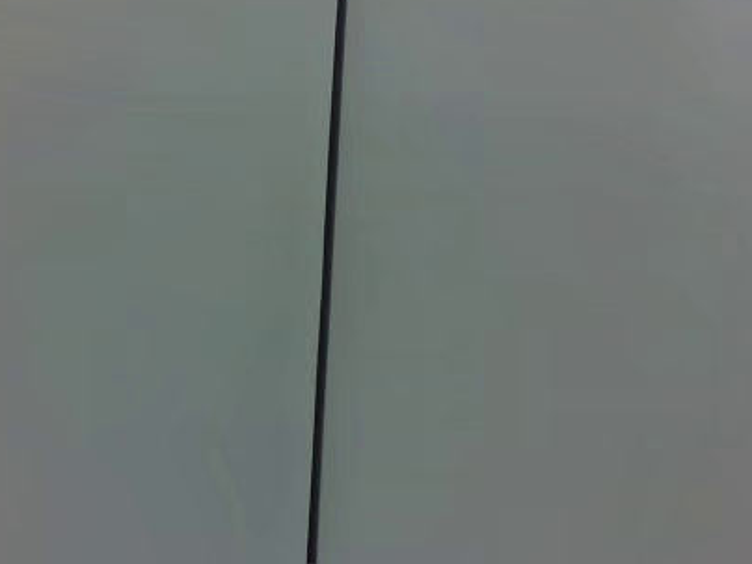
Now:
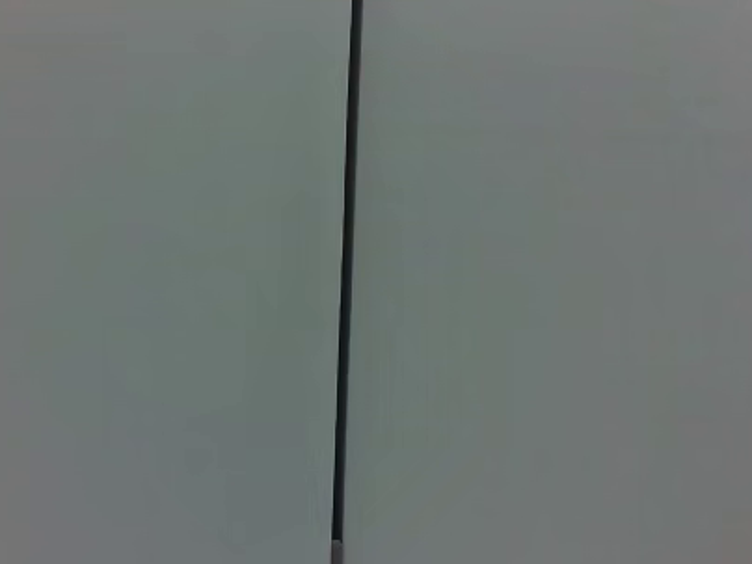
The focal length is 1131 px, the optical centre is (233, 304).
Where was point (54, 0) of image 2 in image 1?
[64, 65]
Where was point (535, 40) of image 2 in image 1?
[500, 110]
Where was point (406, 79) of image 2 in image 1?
[383, 143]
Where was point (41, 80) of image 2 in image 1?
[51, 137]
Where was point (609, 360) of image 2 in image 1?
[563, 403]
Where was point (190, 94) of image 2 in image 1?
[186, 152]
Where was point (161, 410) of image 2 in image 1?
[152, 440]
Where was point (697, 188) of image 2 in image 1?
[645, 248]
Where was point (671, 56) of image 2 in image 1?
[623, 128]
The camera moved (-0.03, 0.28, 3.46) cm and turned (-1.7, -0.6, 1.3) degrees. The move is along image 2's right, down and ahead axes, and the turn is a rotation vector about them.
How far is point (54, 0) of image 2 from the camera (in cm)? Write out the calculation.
Match in image 1: (64, 65)
Lens distortion: small
Corrected for the turn = (64, 65) rotated by (1.7, 0.6, -1.3) degrees = (69, 34)
Disparity in y = 34 − 0 = 34 px
Pixels from centre = 34 − 304 = -270 px
Depth = (focal length × move down − pixels from centre × move ahead) ÷ disparity = (1131 × 0.28 − (-270) × 3.46) ÷ 34 = (316.68 − (-934.2)) ÷ 34 = 1250.88 ÷ 34 = 36.8 cm
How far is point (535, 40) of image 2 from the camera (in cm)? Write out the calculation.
Match in image 1: (500, 110)
Lens distortion: small
Corrected for the turn = (500, 110) rotated by (1.7, 0.6, -1.3) degrees = (509, 69)
Disparity in y = 69 − 40 = 29 px
Pixels from centre = 69 − 304 = -235 px
Depth = (focal length × move down − pixels from centre × move ahead) ÷ disparity = (1131 × 0.28 − (-235) × 3.46) ÷ 29 = (316.68 − (-813.1)) ÷ 29 = 1129.78 ÷ 29 = 39.0 cm
